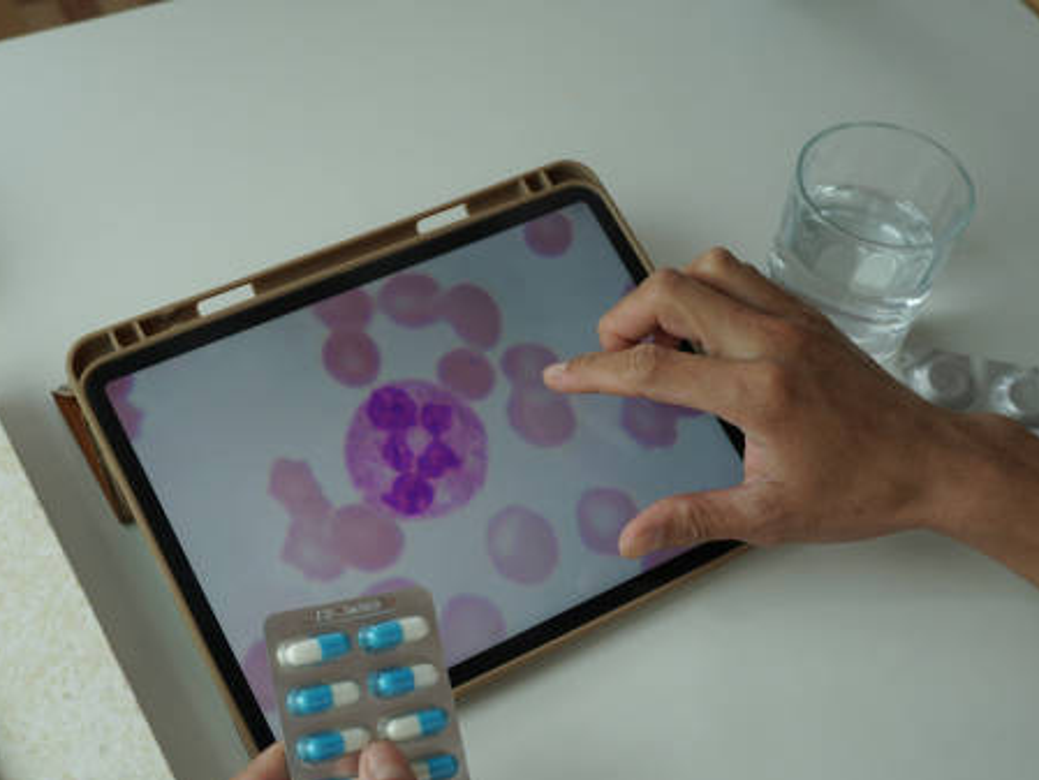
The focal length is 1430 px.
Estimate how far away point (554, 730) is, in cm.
56.1
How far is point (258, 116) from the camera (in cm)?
70.7
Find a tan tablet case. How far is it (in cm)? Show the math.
Position in the image: (271, 290)
Endpoints: (91, 466), (605, 188)
Size in pixels = √((605 - 91)² + (466 - 188)²) = 584 px
True size ≈ 25.0 cm
Depth = focal length × true size / size in pixels = 1430 × 25.0 / 584 = 61.2 cm
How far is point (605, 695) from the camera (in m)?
0.57
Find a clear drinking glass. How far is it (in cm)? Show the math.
Position in the image: (871, 227)
Endpoints: (848, 336), (894, 126)
Size in pixels = √((894 - 848)² + (336 - 126)²) = 215 px
True size ≈ 9.7 cm
Depth = focal length × true size / size in pixels = 1430 × 9.7 / 215 = 64.5 cm
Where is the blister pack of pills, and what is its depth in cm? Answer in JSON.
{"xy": [362, 707], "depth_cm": 50.6}
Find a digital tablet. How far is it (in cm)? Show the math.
Position in the image: (408, 438)
Endpoints: (130, 494), (732, 429)
Size in pixels = √((732 - 130)² + (494 - 429)²) = 605 px
True size ≈ 25.0 cm
Depth = focal length × true size / size in pixels = 1430 × 25.0 / 605 = 59.1 cm
